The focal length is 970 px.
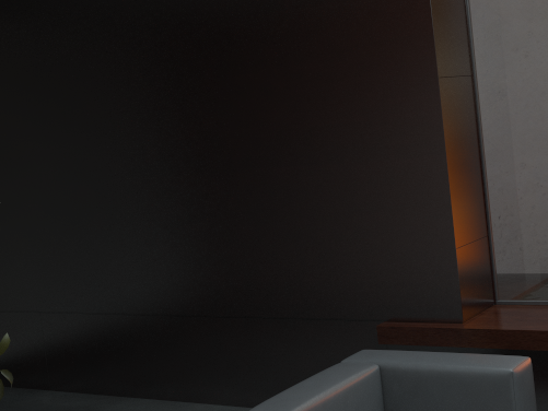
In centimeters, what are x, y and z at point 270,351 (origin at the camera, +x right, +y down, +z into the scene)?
(-2, 93, 626)

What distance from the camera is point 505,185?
18.5 ft

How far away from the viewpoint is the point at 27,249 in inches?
295

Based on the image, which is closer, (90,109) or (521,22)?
(521,22)

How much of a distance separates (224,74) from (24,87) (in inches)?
73.3

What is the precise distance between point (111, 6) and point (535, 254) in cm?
326

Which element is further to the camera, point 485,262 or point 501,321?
point 485,262

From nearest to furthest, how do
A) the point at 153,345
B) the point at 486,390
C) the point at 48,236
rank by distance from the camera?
the point at 486,390 → the point at 153,345 → the point at 48,236

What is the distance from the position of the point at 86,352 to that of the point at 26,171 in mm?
1406

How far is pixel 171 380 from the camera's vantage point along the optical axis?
22.3 feet

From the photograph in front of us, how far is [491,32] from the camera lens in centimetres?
555

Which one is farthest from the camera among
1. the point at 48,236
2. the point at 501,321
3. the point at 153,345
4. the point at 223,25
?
the point at 48,236

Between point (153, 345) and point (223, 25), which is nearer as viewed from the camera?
point (223, 25)

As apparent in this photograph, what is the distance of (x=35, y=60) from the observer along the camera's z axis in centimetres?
714

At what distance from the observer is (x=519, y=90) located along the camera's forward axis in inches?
217

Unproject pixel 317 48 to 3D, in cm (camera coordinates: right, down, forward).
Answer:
(26, -93, 571)

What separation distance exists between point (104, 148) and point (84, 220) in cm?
57

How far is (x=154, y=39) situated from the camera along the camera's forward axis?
21.2ft

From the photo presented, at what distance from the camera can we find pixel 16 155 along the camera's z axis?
741 centimetres

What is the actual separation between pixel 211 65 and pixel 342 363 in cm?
237

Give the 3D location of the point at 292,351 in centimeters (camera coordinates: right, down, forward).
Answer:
(12, 92, 615)

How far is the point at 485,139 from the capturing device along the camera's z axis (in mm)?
5674

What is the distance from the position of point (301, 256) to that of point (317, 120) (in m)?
0.85
